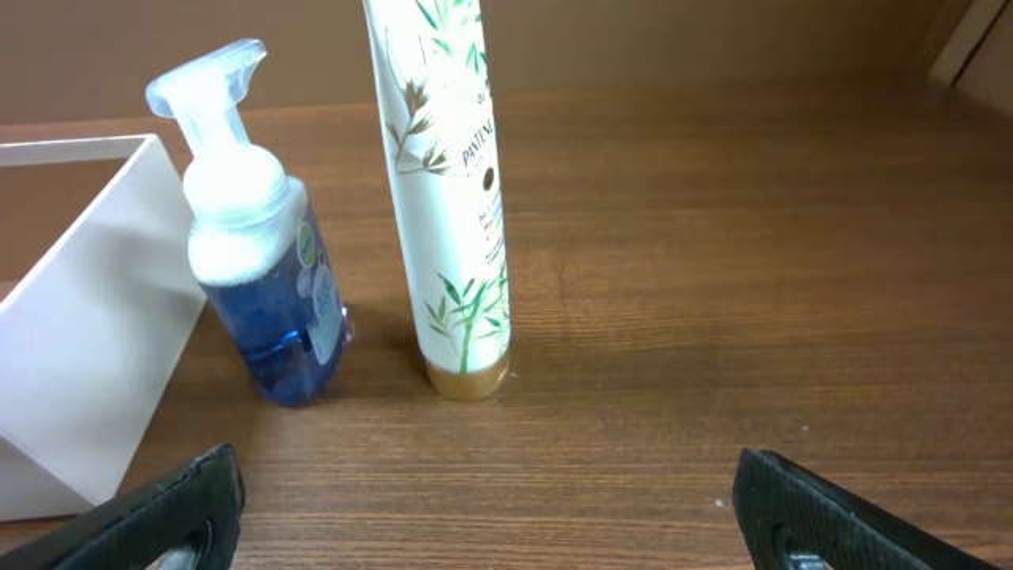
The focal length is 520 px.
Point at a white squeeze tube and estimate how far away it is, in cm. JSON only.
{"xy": [431, 72], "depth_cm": 17.2}
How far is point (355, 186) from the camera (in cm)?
45.0
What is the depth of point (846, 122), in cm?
51.5
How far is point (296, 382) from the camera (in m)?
0.272
